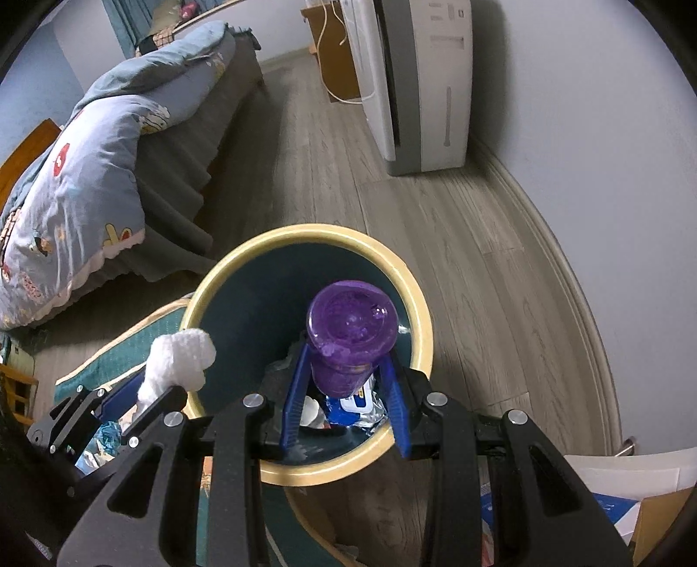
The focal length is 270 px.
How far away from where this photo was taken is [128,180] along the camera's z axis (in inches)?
11.77

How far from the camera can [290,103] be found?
1.135 meters

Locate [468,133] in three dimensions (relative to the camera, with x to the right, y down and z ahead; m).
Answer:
(0.327, -0.405, 0.574)

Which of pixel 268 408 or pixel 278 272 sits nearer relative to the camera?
pixel 268 408

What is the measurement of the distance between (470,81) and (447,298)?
51.5 centimetres

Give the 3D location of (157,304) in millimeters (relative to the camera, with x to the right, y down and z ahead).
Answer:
(-540, 54, 635)

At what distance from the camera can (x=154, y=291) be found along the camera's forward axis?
2.170ft

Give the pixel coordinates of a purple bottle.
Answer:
(350, 336)

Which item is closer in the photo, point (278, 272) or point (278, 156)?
point (278, 272)

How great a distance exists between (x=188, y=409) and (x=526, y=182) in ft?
2.356

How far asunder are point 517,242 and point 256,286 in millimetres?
556

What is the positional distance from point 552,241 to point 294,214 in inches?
24.66

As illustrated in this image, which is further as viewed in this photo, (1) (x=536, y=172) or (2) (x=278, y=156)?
(2) (x=278, y=156)

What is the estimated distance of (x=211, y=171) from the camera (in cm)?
92.2

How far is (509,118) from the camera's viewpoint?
0.437m

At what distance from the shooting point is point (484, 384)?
403 mm

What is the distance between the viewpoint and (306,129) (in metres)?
0.928

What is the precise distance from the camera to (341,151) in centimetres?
79.6
